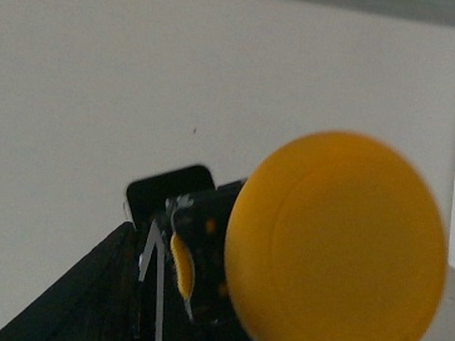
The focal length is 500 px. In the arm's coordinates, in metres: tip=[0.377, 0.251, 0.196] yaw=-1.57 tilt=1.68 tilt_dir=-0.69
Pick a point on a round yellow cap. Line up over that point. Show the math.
Round yellow cap: pixel (333, 249)
Going straight down, the gripper lands at: (322, 224)
Gap right in the picture ≈ -0.003 m
Gap up in the picture ≈ -0.020 m
Picture right, in the arm's axes = (cos(yaw), sin(yaw)) = (cos(-1.57), sin(-1.57)) = (0.001, -1.000)
Picture up, in the arm's axes = (-sin(yaw), cos(yaw)) = (1.000, 0.001)
Move = gap right × picture right + gap up × picture up = -0.003 × (0.001, -1.000) + (-0.020) × (1.000, 0.001) = (-0.020, 0.003) m
New position = tip + move = (0.377, 0.251) + (-0.020, 0.003) = (0.357, 0.254) m
Length of the move = √((-0.020)² + 0.003²) = 0.02022 m
Lined up already (within 0.02 m)? 0.02022 ≥ 0.02, so no
